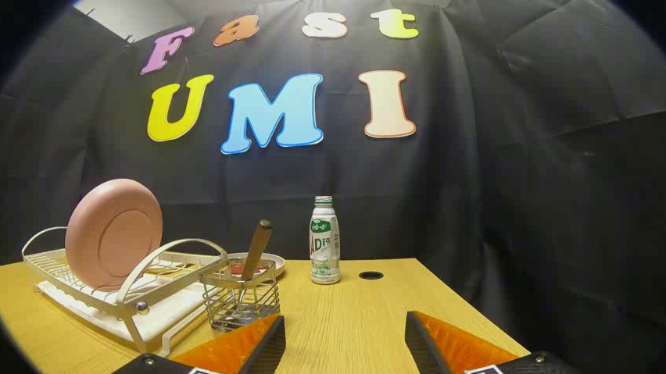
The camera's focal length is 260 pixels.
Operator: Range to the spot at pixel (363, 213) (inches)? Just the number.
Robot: 29.1
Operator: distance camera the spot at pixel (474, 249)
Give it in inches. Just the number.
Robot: 27.5
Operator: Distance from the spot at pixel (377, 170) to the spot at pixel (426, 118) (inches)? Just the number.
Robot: 10.7
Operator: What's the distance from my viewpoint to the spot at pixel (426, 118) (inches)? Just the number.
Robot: 30.8
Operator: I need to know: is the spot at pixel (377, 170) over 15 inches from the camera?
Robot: Yep.
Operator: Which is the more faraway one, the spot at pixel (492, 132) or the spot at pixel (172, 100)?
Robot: spot at pixel (172, 100)
